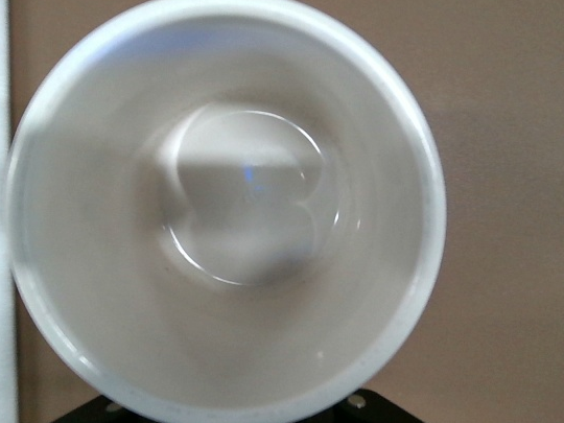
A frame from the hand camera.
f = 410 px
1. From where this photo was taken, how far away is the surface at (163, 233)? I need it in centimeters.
approximately 16.4 cm
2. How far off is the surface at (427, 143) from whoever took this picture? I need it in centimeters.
approximately 9.3 cm
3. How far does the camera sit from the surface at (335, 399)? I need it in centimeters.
approximately 8.8 cm
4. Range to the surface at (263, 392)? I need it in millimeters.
approximately 95 mm
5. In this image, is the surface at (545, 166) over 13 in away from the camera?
nope
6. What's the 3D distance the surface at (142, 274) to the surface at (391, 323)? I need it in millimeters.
approximately 90 mm
